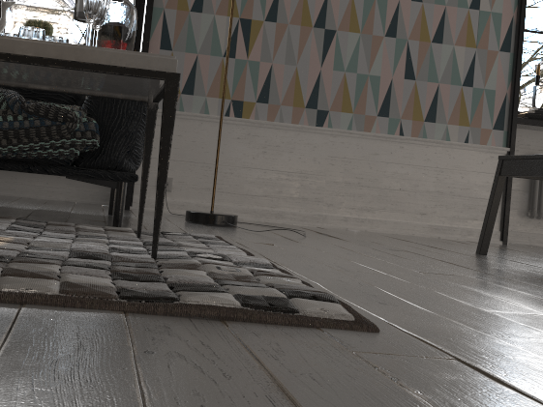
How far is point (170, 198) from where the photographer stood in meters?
4.98

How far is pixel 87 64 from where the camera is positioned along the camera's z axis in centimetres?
198

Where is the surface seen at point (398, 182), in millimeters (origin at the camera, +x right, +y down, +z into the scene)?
(768, -133, 5259)

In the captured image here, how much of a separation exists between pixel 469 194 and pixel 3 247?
3.92 meters

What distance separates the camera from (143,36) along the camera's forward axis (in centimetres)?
488

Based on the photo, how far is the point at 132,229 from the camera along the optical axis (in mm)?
3040

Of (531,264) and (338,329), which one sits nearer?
(338,329)

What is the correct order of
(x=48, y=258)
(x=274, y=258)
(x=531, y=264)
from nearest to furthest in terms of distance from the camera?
(x=48, y=258), (x=274, y=258), (x=531, y=264)

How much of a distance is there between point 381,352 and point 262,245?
192 cm

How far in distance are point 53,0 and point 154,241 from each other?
114ft

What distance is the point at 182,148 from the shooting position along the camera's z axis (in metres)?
4.98

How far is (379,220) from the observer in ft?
17.2

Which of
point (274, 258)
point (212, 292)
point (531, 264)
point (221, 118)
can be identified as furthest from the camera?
point (221, 118)

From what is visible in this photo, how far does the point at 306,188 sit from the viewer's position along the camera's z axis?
5143 mm

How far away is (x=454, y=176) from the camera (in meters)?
5.33

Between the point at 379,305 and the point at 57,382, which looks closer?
the point at 57,382

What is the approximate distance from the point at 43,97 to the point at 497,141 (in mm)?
2939

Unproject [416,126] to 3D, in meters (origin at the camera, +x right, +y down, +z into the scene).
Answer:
(0.89, -0.48, 5.27)

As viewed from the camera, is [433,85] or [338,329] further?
[433,85]

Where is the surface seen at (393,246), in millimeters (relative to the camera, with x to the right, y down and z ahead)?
(553, 190, 3961)

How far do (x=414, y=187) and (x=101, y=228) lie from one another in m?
2.80

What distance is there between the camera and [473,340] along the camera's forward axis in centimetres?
143

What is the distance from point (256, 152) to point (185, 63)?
672 mm
